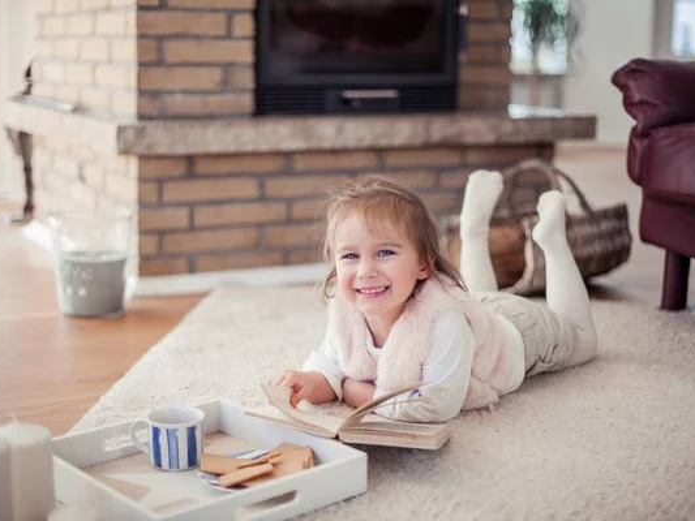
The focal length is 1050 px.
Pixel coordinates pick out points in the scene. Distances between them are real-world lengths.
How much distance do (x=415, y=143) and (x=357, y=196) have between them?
1.49 metres

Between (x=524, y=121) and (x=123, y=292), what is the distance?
1.40m

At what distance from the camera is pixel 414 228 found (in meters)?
1.71

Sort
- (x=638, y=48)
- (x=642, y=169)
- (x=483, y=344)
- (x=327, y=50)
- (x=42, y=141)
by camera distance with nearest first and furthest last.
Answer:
1. (x=483, y=344)
2. (x=642, y=169)
3. (x=327, y=50)
4. (x=42, y=141)
5. (x=638, y=48)

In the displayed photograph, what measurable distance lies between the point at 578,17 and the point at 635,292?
536cm

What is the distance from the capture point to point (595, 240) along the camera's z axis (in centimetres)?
294

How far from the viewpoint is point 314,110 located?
316 cm

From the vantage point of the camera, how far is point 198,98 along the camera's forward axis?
9.64 feet

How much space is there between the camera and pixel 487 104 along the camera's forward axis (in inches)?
142

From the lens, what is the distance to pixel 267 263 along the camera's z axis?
3137mm

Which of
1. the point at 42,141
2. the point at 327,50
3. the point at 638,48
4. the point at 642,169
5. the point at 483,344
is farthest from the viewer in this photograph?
the point at 638,48

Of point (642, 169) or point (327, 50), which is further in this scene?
point (327, 50)

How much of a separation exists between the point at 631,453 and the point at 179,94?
173cm

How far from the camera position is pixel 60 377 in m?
2.12

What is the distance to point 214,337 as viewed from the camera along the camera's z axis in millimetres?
2388

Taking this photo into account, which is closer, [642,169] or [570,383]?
[570,383]

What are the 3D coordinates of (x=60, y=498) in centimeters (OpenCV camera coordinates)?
(-38, 32, 141)

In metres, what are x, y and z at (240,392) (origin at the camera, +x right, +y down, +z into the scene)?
(-0.20, 0.25, 1.96)

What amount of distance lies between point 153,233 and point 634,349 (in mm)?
1354

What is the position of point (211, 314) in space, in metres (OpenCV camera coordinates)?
(-0.34, 0.14, 2.64)

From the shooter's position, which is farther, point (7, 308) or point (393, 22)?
point (393, 22)

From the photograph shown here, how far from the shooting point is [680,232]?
2.58 m

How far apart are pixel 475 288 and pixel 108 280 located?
0.96 m
